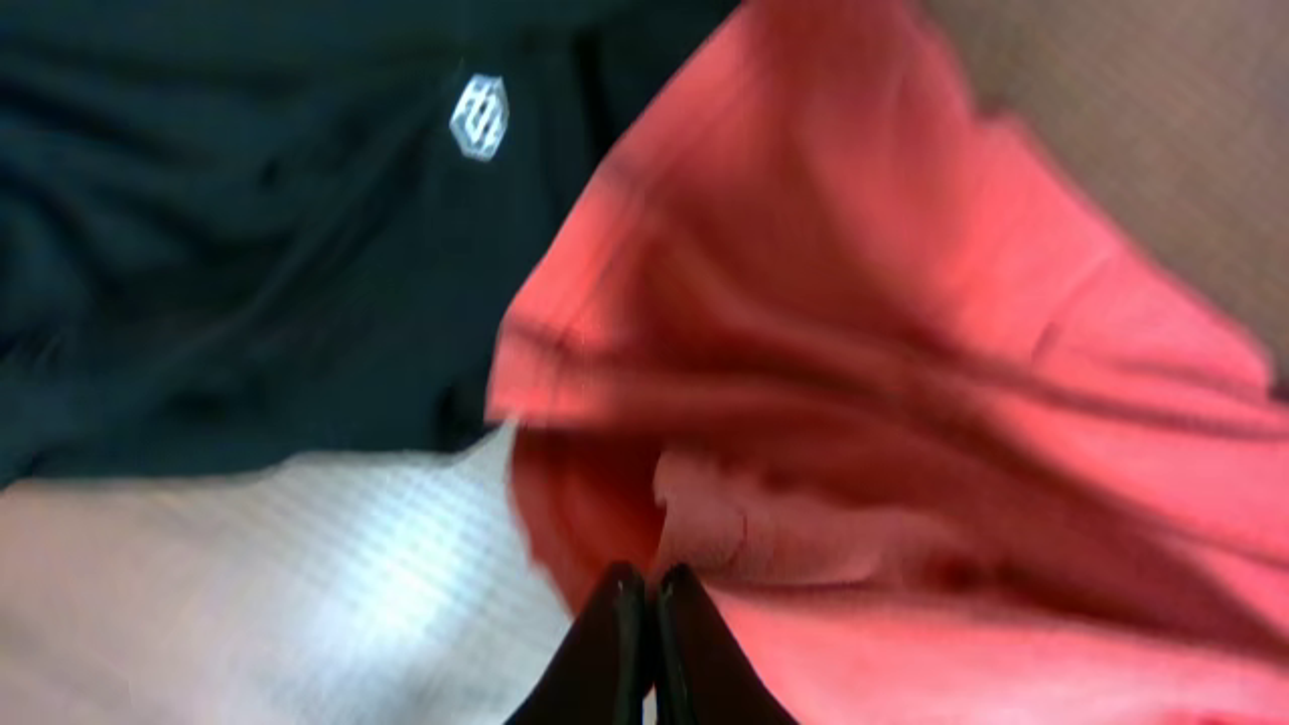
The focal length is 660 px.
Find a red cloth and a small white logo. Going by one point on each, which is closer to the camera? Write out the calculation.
Red cloth: at (875, 399), depth ≈ 22.2 cm
Small white logo: at (480, 117), depth ≈ 19.1 cm
Depths: 19.1 < 22.2
Answer: small white logo
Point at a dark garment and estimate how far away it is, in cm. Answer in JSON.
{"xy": [270, 254], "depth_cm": 20.5}
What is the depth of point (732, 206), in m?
0.215
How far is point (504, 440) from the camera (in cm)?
22.9
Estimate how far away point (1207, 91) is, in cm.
24.7
